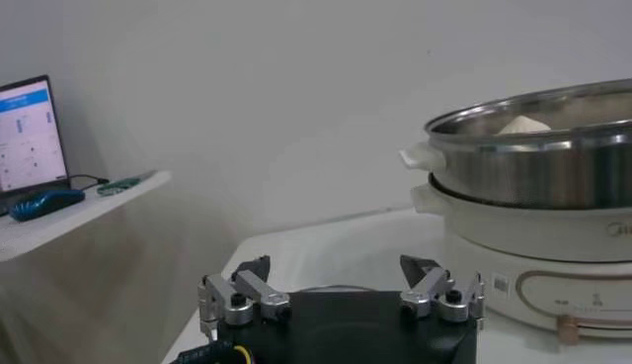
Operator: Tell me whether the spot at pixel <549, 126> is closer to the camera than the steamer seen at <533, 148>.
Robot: no
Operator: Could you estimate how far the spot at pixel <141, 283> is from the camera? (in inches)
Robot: about 34 inches
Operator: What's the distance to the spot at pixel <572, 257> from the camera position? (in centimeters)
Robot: about 30 centimeters
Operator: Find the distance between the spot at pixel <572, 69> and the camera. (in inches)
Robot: about 25 inches
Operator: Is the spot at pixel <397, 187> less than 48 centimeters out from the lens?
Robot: no
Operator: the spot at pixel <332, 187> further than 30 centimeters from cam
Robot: yes
